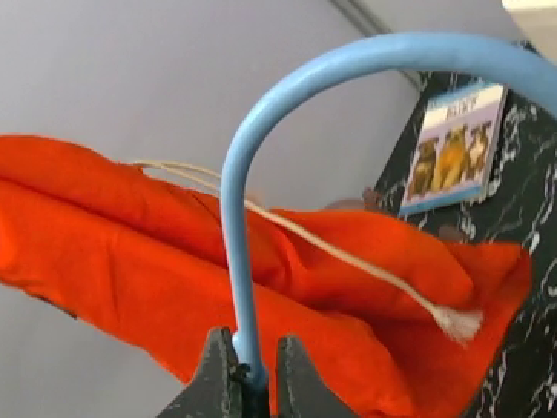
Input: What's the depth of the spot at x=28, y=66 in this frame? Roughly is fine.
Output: The spot at x=28, y=66 sits about 811 millimetres away.
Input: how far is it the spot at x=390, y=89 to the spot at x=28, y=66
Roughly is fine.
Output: Straight line: 630 millimetres.
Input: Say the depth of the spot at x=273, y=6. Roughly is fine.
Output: 996 millimetres, roughly.
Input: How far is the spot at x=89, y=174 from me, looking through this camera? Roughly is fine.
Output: 453 millimetres from the camera.
